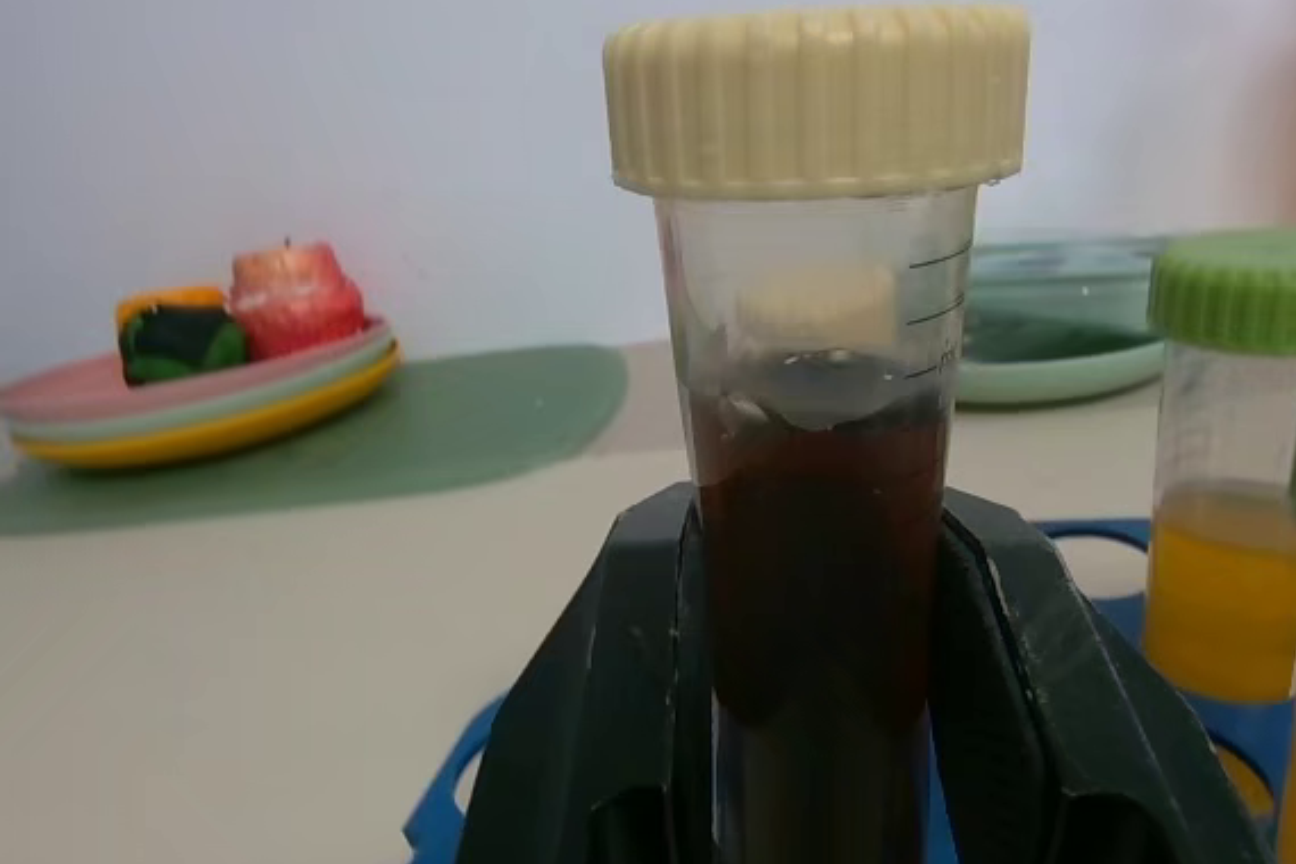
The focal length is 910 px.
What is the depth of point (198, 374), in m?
0.46
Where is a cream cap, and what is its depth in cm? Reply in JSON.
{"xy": [835, 101], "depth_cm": 6.1}
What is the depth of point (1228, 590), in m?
0.15
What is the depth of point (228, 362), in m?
0.47
